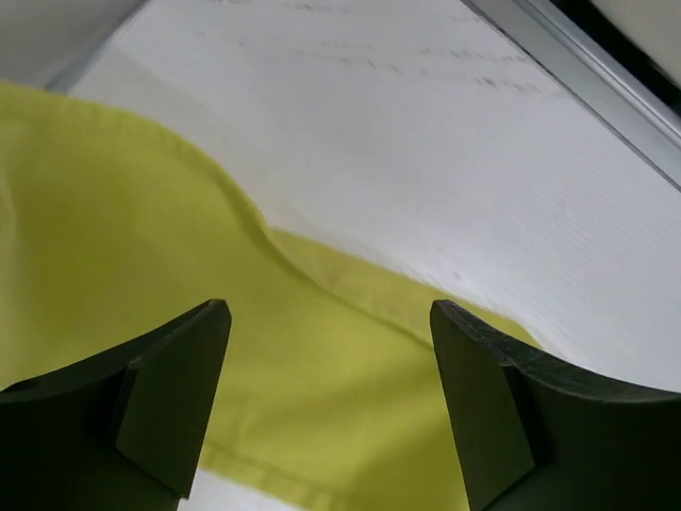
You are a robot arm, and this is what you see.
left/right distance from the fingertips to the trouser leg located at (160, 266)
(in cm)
Left 10.7cm.

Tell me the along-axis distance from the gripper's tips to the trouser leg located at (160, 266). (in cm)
Roughly 7.8cm.

